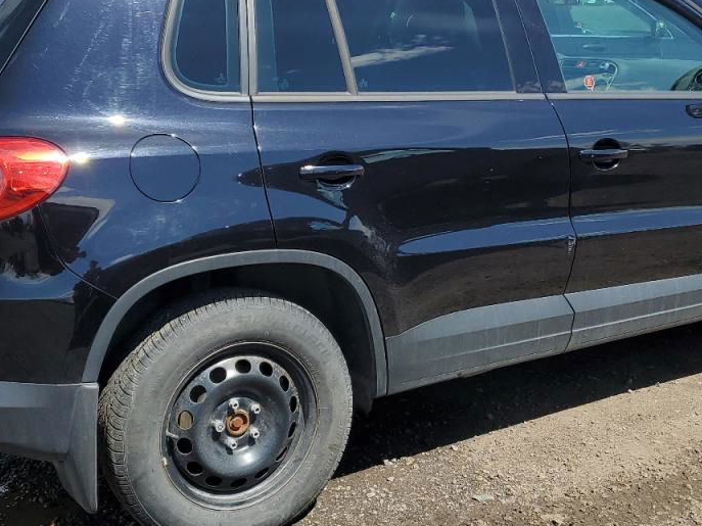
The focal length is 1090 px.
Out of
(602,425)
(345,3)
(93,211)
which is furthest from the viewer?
(602,425)

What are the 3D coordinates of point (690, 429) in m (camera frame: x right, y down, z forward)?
(1.34, 0.66, 4.29)

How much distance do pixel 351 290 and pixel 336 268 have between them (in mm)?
115

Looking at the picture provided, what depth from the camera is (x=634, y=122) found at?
400 centimetres

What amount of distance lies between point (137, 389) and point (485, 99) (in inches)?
59.9

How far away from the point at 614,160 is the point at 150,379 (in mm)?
1878

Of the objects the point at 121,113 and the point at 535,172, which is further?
the point at 535,172

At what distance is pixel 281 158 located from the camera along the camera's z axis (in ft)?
10.6

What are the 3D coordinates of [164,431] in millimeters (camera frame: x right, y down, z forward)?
(-548, 493, 3204)

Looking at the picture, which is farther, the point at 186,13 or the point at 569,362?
the point at 569,362

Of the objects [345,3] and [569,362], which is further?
[569,362]

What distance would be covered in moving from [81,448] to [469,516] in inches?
51.7

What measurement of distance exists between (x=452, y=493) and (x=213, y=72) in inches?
65.5

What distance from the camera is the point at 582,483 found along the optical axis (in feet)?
12.6

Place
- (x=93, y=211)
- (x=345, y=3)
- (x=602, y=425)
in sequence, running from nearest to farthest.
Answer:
(x=93, y=211)
(x=345, y=3)
(x=602, y=425)

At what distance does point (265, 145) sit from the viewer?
3.23 metres

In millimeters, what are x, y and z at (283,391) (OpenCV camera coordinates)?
(-210, 401, 3404)

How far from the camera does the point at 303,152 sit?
3285 millimetres

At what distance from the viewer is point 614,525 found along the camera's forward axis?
3.54 metres

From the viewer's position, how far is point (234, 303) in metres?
3.24

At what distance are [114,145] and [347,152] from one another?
0.73 metres

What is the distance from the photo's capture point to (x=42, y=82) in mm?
3030

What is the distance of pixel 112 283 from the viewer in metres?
3.01
